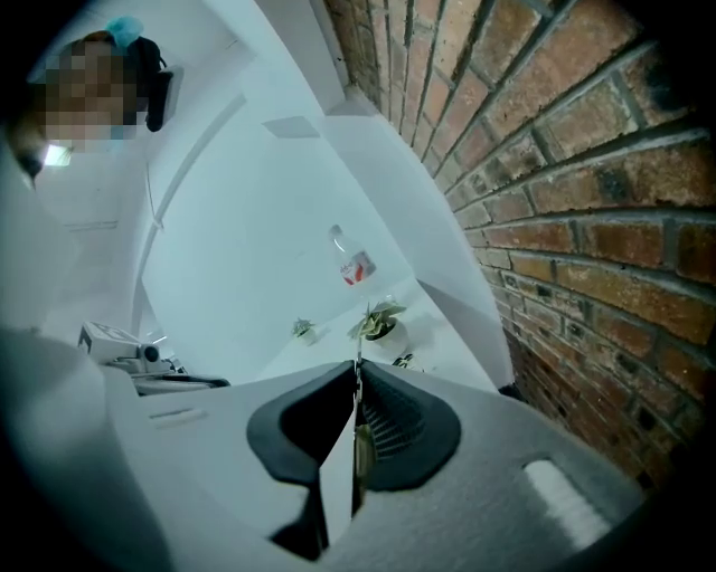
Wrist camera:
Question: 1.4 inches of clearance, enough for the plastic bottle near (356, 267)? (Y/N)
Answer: N.

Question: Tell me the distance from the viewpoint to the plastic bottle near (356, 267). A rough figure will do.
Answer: Approximately 12 inches.

